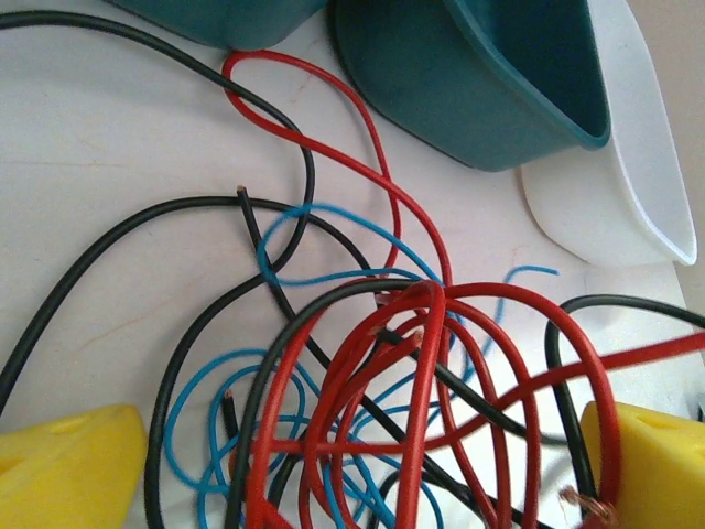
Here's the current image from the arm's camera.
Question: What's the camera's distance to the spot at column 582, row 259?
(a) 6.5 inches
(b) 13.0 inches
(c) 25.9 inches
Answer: (b) 13.0 inches

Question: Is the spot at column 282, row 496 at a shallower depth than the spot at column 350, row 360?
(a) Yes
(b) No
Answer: (b) No

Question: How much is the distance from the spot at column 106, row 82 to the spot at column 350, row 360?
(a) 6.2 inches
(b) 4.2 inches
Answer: (b) 4.2 inches

